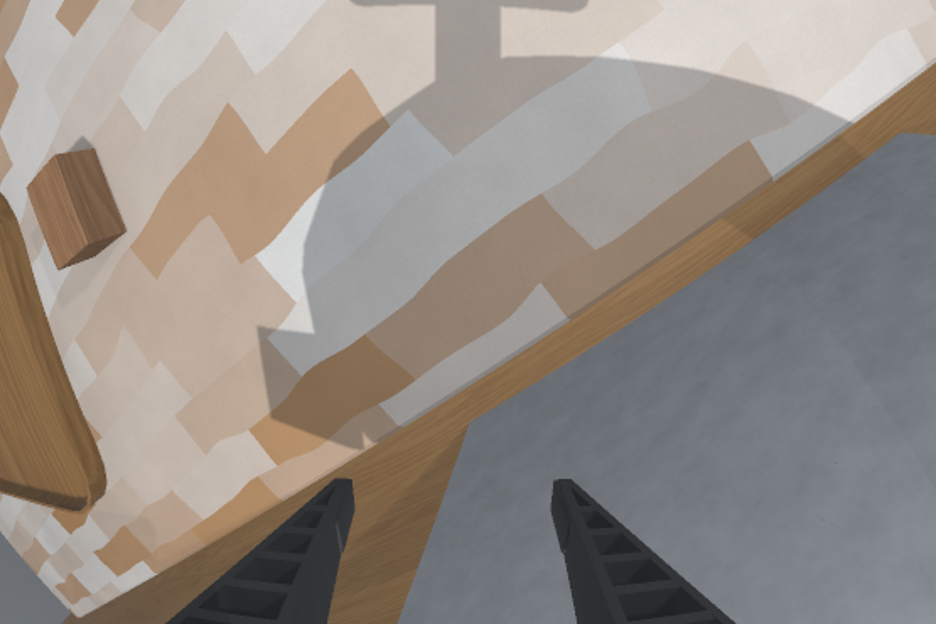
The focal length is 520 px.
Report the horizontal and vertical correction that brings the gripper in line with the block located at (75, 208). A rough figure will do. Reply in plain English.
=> Move 134 millimeters left and 92 millimeters up.
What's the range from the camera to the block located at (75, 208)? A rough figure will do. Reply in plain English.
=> 148 millimeters or so.
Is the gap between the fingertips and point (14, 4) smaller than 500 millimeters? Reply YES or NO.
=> YES.
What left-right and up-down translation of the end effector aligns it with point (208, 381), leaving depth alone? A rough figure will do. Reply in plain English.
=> 95 millimeters left and 20 millimeters up.
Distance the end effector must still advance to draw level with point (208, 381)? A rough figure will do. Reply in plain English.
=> It's 39 millimeters.
